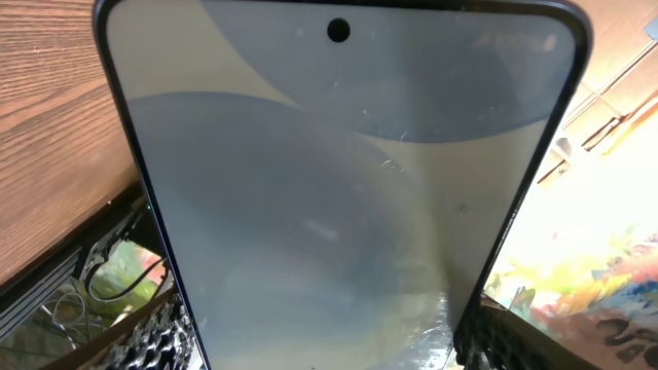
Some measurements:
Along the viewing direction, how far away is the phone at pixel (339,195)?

7.1 cm

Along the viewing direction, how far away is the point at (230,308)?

8.9 cm

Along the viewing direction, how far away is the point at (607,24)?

79.0 cm

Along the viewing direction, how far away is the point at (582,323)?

119.7 cm

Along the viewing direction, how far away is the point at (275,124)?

6.3 cm

